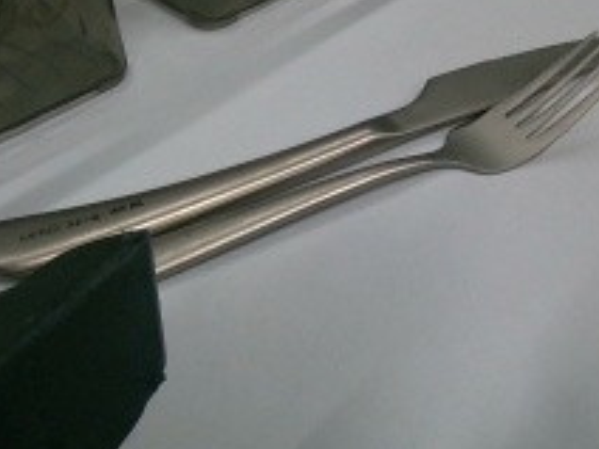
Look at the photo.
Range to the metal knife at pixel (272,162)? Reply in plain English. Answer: The distance between the lens and the metal knife at pixel (272,162) is 179 mm.
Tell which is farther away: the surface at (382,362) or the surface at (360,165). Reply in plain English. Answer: In terms of distance to the camera, between the surface at (382,362) and the surface at (360,165) the larger belongs to the surface at (360,165).
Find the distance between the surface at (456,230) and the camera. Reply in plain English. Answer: Seen from the camera, the surface at (456,230) lies at a depth of 168 mm.
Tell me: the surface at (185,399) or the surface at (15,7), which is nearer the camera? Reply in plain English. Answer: Measured from the camera, the closer of the surface at (185,399) and the surface at (15,7) is the surface at (185,399).
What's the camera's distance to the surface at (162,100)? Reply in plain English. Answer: Measured from the camera, the surface at (162,100) is 205 mm away.
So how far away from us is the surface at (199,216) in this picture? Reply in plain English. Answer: The surface at (199,216) has a depth from the camera of 170 mm.
